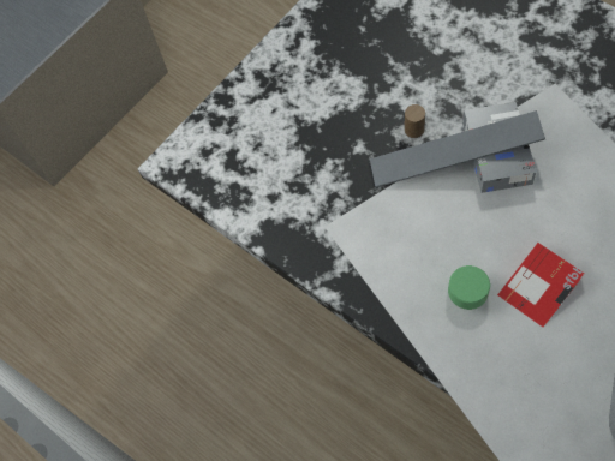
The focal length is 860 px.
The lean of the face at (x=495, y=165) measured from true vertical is 90 degrees.
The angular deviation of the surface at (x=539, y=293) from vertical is 78 degrees.
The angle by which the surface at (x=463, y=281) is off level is 0 degrees.
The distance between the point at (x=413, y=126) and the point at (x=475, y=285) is 0.251 metres.
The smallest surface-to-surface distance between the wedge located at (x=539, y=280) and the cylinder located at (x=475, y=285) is 0.011 metres.
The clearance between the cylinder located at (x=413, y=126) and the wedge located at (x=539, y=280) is 0.232 metres.
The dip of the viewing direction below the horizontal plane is 63 degrees.
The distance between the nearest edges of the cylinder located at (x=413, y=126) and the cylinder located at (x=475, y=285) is 0.220 metres.
